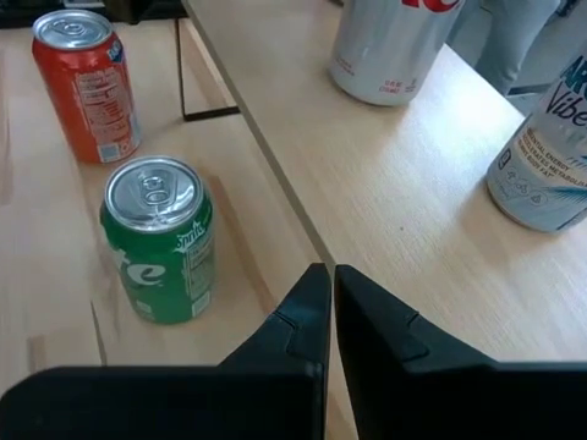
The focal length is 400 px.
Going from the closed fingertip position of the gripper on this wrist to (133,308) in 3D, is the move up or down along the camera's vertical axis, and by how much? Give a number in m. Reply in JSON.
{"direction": "down", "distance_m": 0.047}

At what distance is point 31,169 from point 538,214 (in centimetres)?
40.7

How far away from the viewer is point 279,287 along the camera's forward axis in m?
0.334

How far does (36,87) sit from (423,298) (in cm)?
45.8

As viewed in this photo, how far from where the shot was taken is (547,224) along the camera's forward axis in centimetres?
20.8

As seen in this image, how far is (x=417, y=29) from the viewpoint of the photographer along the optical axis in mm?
221

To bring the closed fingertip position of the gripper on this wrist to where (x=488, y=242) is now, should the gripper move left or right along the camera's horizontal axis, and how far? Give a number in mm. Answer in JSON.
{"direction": "right", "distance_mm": 91}

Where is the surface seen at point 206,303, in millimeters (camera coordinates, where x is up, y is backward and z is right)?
(-63, -301, -65)

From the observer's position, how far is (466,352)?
62mm

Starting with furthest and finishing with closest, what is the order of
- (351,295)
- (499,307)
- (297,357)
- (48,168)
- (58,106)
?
(48,168) > (58,106) > (499,307) > (351,295) > (297,357)

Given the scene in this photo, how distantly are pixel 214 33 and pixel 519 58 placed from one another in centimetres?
152.1

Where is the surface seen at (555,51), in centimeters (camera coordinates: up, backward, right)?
(112.0, -257.4, 174.9)

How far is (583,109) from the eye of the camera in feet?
0.545

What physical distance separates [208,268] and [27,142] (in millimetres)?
257

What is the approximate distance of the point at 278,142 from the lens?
0.229 m

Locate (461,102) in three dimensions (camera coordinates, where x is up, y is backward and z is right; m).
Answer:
(0.085, -0.282, 0.121)

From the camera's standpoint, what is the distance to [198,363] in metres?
0.288

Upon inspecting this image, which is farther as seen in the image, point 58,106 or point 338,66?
point 58,106

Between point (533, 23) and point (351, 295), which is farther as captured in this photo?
point (533, 23)

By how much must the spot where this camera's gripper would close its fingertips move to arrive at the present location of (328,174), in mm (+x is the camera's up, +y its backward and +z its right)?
(43, -112, 7)

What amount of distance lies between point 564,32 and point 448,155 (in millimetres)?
3408

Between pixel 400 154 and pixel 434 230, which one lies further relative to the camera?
pixel 400 154

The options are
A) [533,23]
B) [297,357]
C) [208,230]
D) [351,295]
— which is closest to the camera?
[297,357]

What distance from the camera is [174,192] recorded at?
22.5cm

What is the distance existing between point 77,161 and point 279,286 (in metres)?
0.228

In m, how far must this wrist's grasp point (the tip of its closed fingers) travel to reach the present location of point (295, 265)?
0.240

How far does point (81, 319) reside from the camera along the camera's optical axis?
295mm
